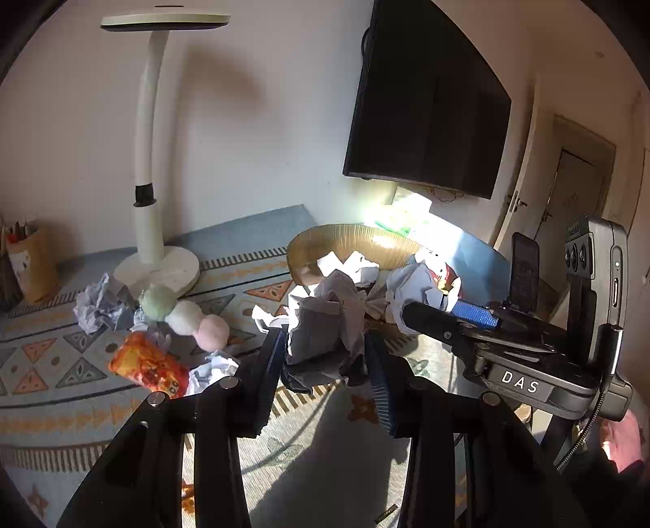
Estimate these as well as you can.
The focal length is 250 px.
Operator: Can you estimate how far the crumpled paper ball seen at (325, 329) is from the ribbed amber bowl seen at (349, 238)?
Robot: ~14.7 in
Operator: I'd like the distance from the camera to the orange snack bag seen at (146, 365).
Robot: ~6.9 in
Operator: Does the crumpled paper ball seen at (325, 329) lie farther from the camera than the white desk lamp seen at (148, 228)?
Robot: nope
